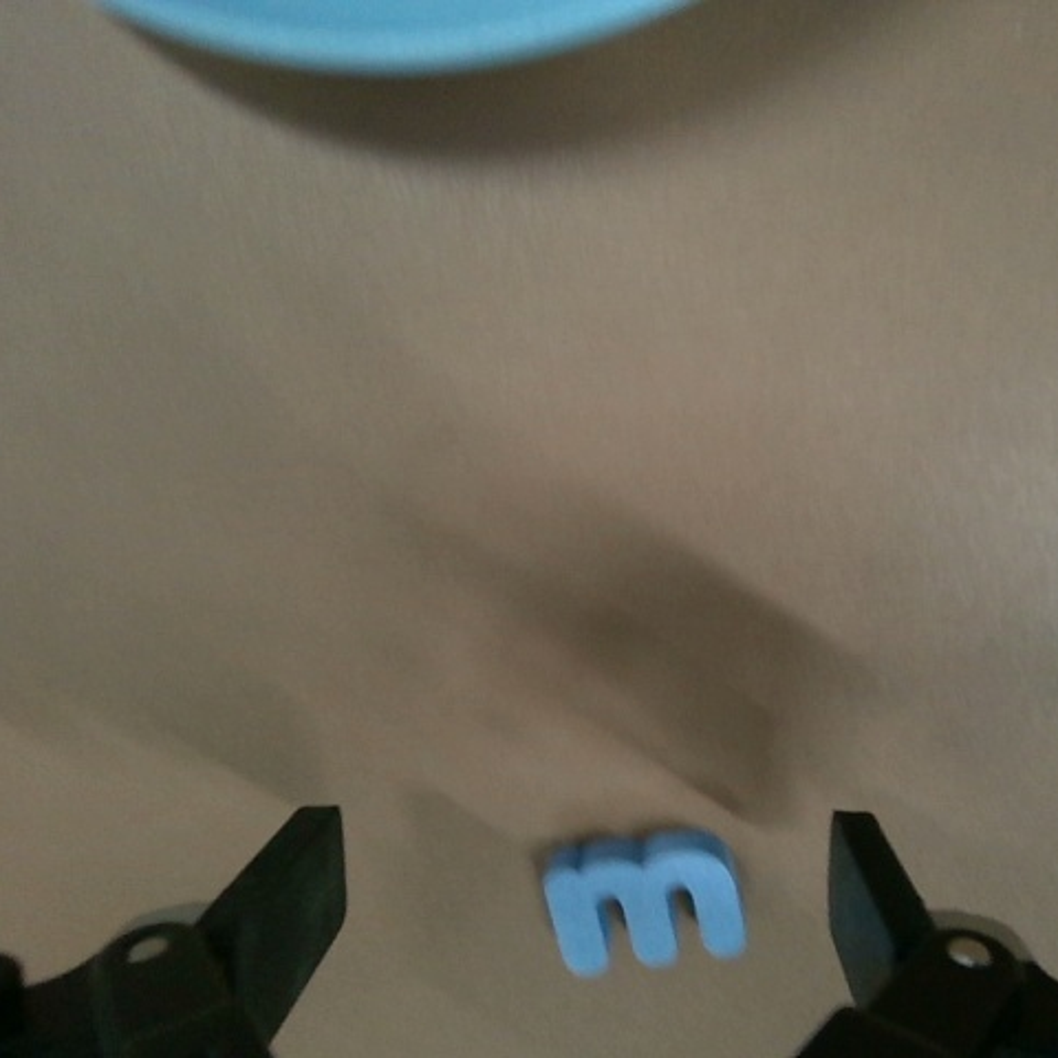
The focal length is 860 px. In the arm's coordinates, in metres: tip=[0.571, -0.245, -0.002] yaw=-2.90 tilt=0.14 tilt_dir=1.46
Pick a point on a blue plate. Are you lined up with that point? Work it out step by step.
Blue plate: pixel (316, 34)
Where the gripper would land: (588, 850)
Error right in the image ≈ -0.031 m
Error up in the image ≈ 0.139 m
Image right, in the arm's axes = (cos(yaw), sin(yaw)) = (cos(-2.90), sin(-2.90)) = (-0.971, -0.239)
Image up, in the arm's axes = (-sin(yaw), cos(yaw)) = (0.239, -0.971)
Move = error right * image right + error up * image up = -0.031 * (-0.971, -0.239) + 0.139 * (0.239, -0.971) = (0.063, -0.128) m
Target = tip + move = (0.571, -0.245) + (0.063, -0.128) = (0.634, -0.373) m
Length of the move = sqrt(0.063^2 + (-0.128)^2) = 0.143 m
Lined up (within 0.02 m)? 0.143 >= 0.02, so no
